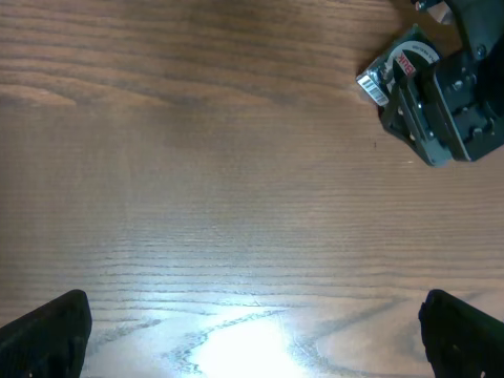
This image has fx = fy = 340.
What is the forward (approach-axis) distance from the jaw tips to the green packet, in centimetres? 23.7
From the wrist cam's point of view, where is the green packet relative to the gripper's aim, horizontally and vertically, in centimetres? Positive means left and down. [-13.4, -5.0]
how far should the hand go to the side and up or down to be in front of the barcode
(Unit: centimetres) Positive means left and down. [-9.8, -2.6]
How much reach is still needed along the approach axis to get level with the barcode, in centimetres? 23.6
